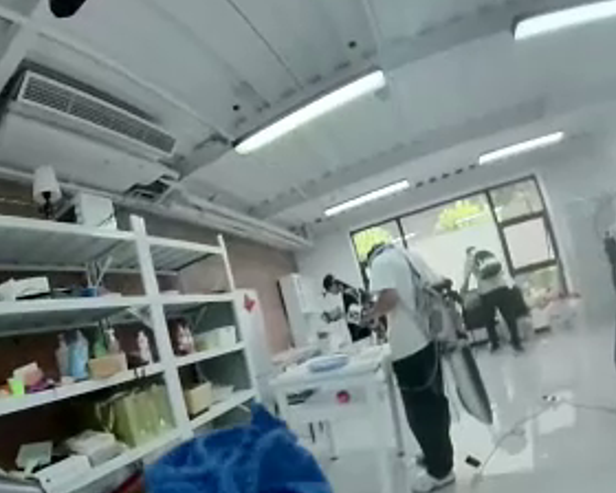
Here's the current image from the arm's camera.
- camera-to-spot at pixel x=463, y=71 distance: 11.0 feet.
- the spot at pixel x=346, y=62 range from camera: 9.2 feet.
- additional distance the spot at pixel x=245, y=210 beyond the spot at pixel x=51, y=397: 13.5 feet.
- the spot at pixel x=71, y=359-the spot at pixel x=282, y=159 closer to camera: The spot at pixel x=71, y=359.
- the spot at pixel x=463, y=71 to the spot at pixel x=346, y=62 straight line: 4.5 feet.
- the spot at pixel x=342, y=480 depth estimate: 6.3 feet.
- the spot at pixel x=342, y=480 ↔ the spot at pixel x=282, y=159 distance: 11.4 feet.
